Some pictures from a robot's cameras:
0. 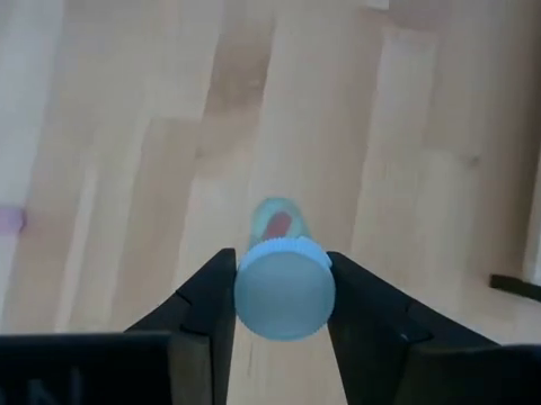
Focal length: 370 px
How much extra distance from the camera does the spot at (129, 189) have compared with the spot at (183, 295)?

23.3 cm.

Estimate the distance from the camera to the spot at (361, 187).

30.9 cm.

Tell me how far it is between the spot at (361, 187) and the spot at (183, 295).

25.5 cm.

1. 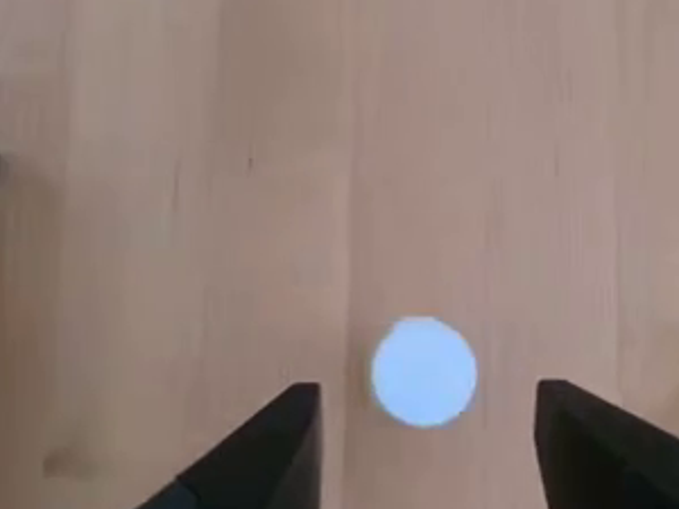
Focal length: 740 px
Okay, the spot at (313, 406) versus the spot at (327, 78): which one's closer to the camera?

The spot at (313, 406).

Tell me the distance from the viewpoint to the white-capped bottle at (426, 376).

18.1 cm.

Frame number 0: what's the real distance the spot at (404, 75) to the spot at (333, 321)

28.1 cm.

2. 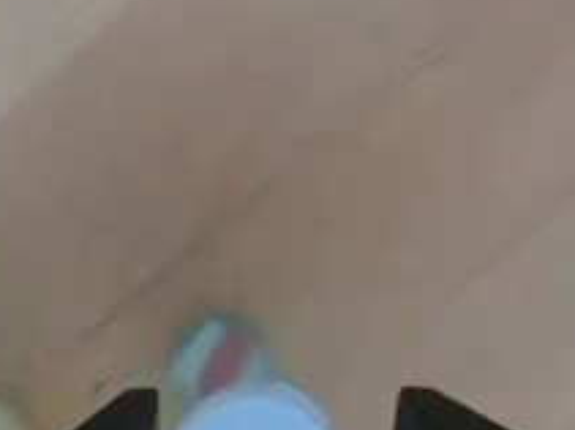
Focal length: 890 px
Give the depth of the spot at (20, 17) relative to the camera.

17.9 cm.

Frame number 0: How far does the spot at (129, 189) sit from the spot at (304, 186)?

15.0 cm.

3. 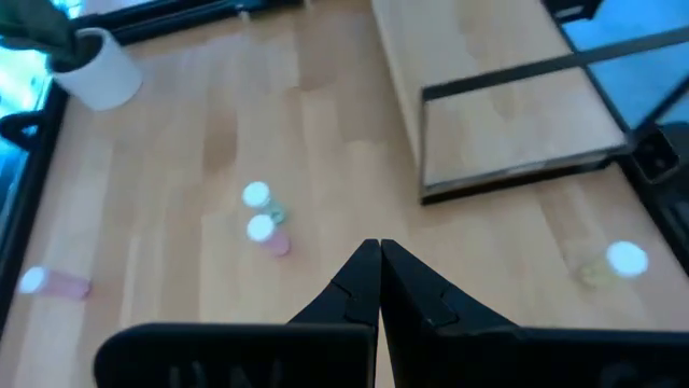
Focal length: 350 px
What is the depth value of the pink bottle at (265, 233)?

33.2 cm.

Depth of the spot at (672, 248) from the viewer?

32.8 cm.

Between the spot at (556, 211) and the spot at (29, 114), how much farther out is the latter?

15.4 cm.

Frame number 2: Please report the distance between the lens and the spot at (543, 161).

20.3 cm.

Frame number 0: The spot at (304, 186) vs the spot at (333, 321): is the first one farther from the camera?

Yes.

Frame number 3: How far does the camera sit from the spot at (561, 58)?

21.6 cm.

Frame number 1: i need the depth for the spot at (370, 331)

24.4 cm.

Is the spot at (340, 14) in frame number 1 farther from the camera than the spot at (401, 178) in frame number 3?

No.

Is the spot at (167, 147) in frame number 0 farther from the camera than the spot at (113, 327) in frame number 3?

No.

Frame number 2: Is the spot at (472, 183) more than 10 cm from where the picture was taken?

Yes.

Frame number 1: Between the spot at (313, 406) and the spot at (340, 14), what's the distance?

19.4 cm.

